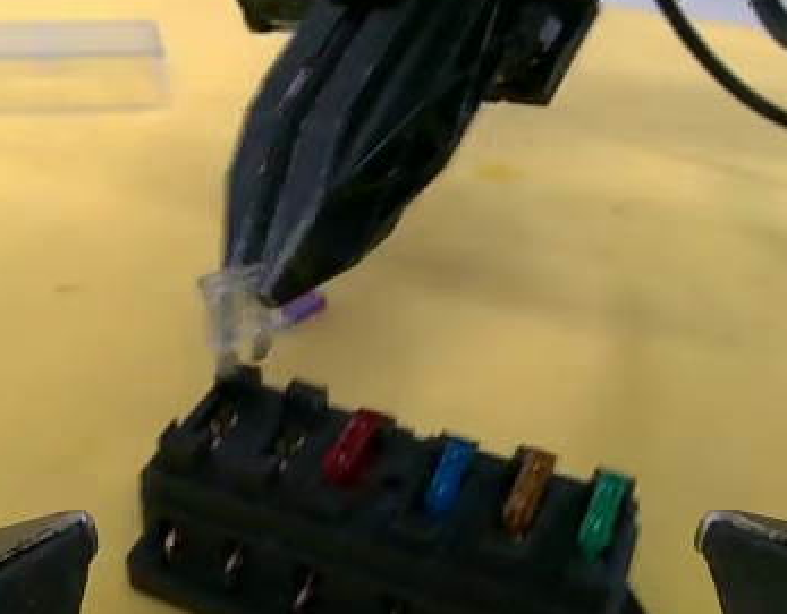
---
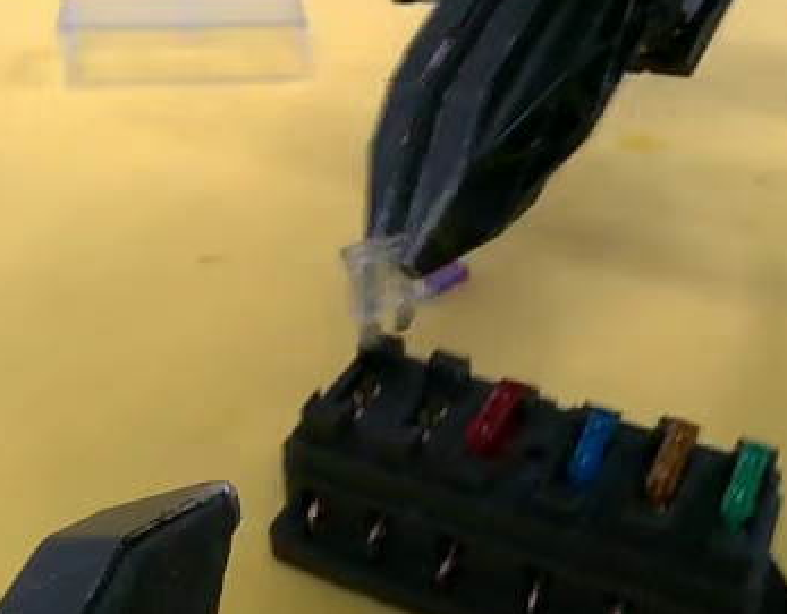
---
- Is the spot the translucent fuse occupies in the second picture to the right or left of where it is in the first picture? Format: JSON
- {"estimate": "right"}
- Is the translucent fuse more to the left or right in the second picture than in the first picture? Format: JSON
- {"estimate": "right"}
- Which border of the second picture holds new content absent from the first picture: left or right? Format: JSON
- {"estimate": "left"}
